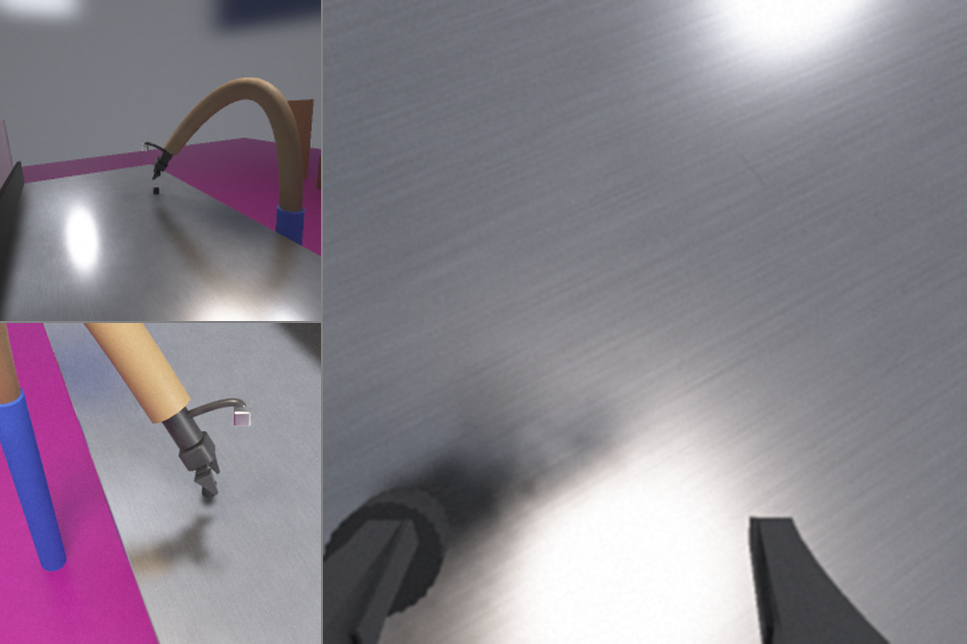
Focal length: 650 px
What is the distance between the camera and the surface at [840, 505]? Reply in plain English.
Answer: It's about 221 mm away.
distance from camera to the cap at [427, 536]? Reply in plain English.
Answer: Somewhere near 169 mm.
Checking: how far is the surface at [847, 475] from my camera right now? Reply in plain English.
Answer: It's 223 mm away.
What depth would a depth sensor at the camera report for the surface at [899, 20]? Reply in plain English.
Answer: Depth: 247 mm.
the depth at the surface at [703, 501]? Reply in plain English.
Answer: Its depth is about 212 mm.
The surface at [949, 15]: more than 100 mm from the lens or not?
Answer: yes
From the camera's point of view, is the surface at [503, 471] more than 500 mm away?
Answer: no
What's the z-distance of the surface at [935, 600] from the camera? Reply in plain English.
Answer: I'd estimate 225 mm.
